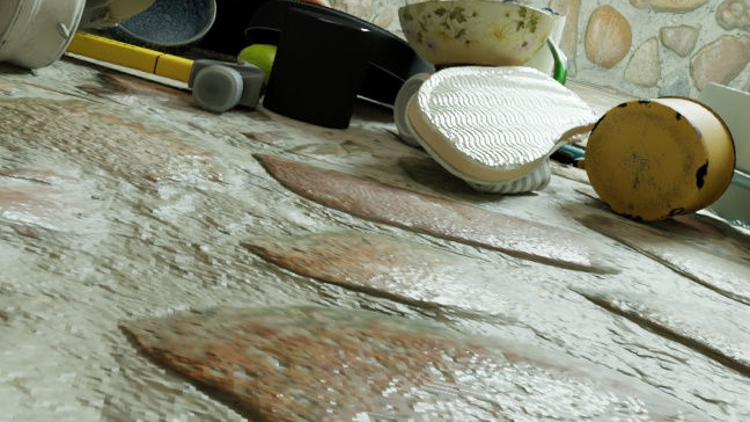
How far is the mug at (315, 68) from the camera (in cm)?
93.7
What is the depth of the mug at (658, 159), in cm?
87.1
